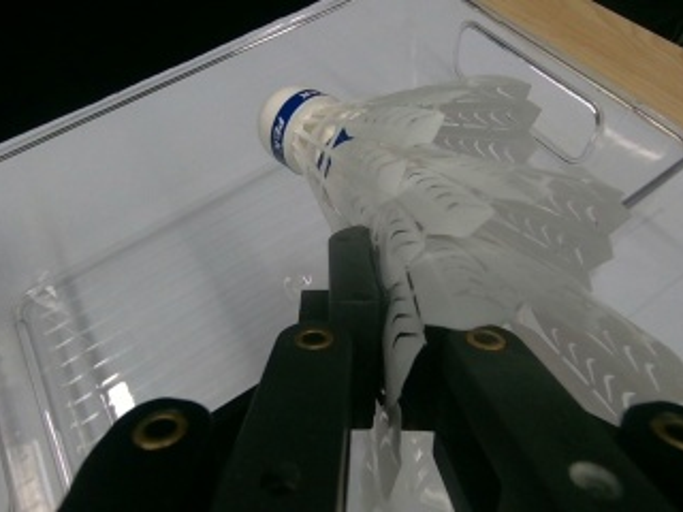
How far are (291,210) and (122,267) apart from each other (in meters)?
0.09

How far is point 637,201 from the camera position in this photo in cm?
23.7

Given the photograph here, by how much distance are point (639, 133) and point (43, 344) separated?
0.33 m

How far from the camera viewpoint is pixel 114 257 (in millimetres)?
242

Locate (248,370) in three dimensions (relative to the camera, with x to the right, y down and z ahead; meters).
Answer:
(-0.041, 0.051, 0.205)

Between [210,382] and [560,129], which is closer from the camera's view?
[210,382]

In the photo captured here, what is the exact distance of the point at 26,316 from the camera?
227 mm

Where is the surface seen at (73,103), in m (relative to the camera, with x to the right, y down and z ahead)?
(-0.187, -0.106, 0.318)

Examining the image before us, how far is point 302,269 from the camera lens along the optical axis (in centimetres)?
23.0

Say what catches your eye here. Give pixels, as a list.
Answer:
- white feather shuttlecock [440, 193]

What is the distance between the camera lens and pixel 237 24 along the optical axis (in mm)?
344

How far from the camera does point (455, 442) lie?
0.232 feet

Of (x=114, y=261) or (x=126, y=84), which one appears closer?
(x=114, y=261)

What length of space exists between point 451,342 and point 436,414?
0.54 inches

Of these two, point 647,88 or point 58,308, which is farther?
point 647,88

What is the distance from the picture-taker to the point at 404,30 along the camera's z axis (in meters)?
0.33

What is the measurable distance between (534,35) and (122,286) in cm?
31.6

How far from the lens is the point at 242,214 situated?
250 millimetres
